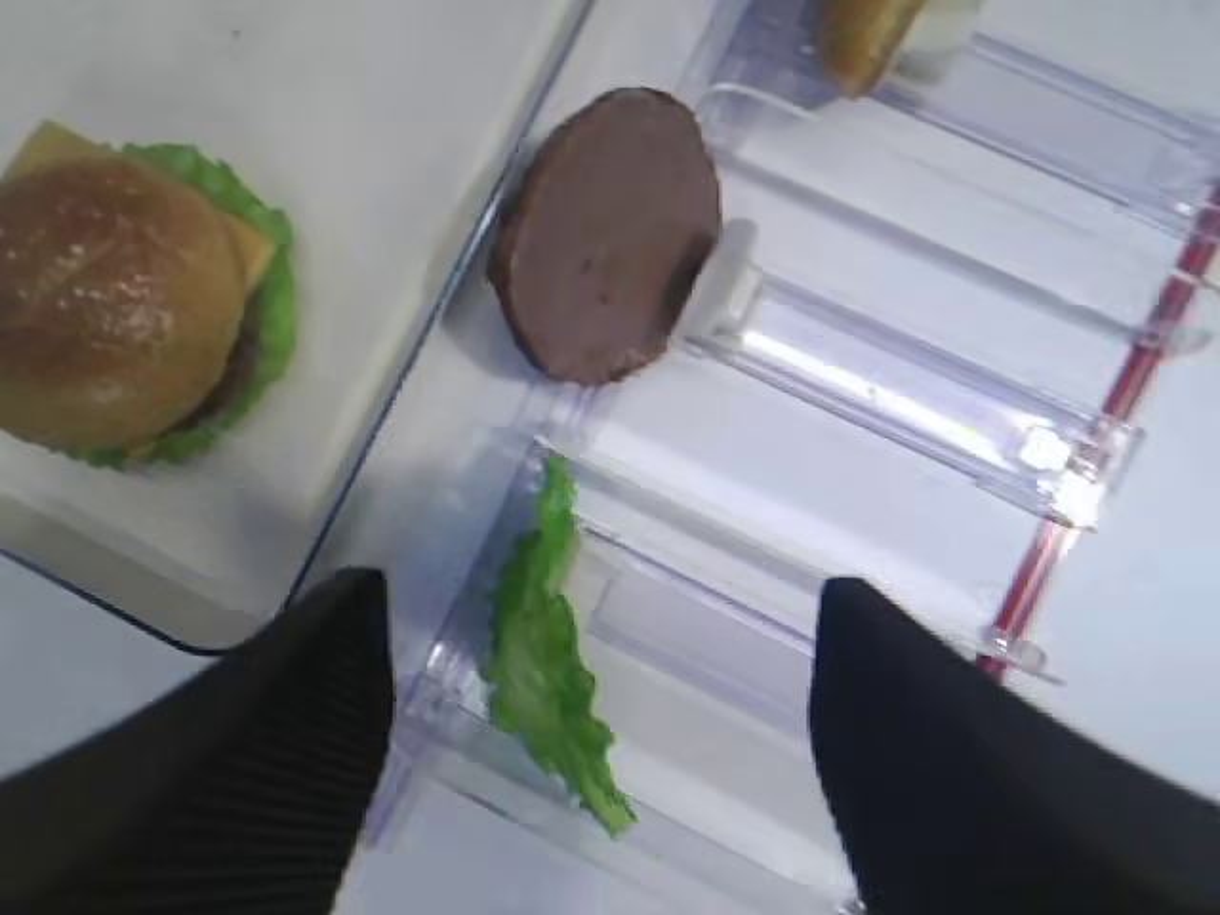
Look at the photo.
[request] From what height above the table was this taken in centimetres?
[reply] The camera is at 33.1 centimetres.
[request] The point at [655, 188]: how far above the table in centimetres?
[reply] It's 5.5 centimetres up.
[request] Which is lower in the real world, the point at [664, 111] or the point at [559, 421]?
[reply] The point at [559, 421] is lower.
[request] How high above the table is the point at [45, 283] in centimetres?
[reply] Its height is 9.2 centimetres.
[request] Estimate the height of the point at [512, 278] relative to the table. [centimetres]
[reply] Its height is 8.4 centimetres.
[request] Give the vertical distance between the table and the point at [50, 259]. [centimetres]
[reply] It's 9.2 centimetres up.
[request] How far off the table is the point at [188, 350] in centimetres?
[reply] Its height is 6.6 centimetres.
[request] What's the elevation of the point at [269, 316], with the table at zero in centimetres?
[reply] It's 2.5 centimetres up.
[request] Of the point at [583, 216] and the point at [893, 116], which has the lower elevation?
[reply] It's the point at [893, 116].
